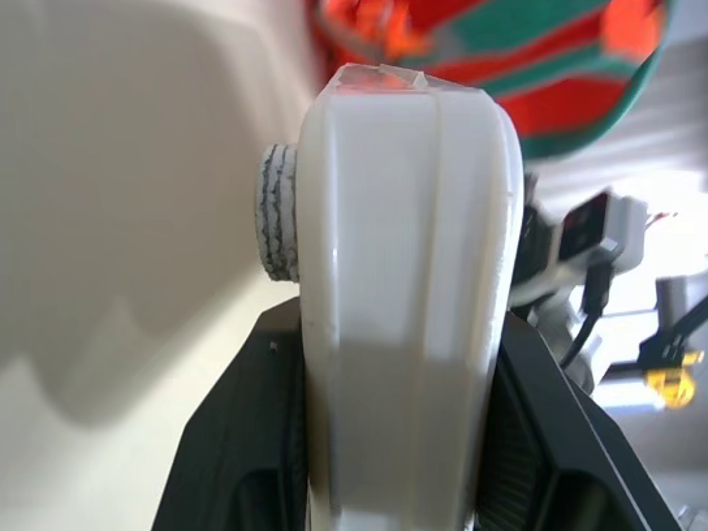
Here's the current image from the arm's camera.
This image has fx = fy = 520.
pixel (388, 434) camera distance = 0.065 metres.
closest to lens, pixel (30, 409) or pixel (322, 124) = Pixel (322, 124).
closer: pixel (228, 65) or pixel (349, 400) = Pixel (349, 400).
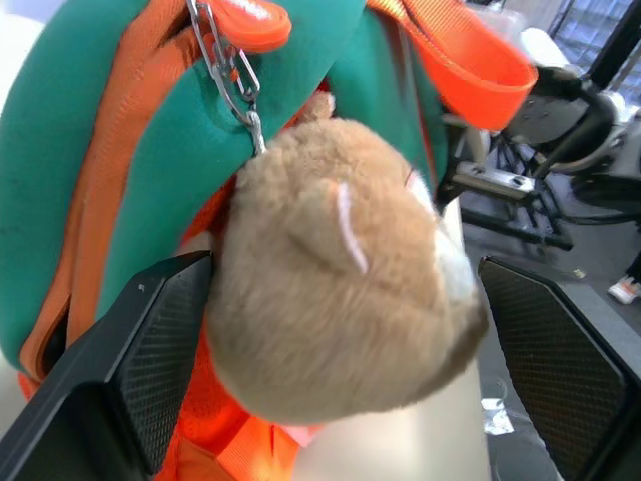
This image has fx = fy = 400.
the plush toy seen at (341, 271) camera distance = 0.080 metres.
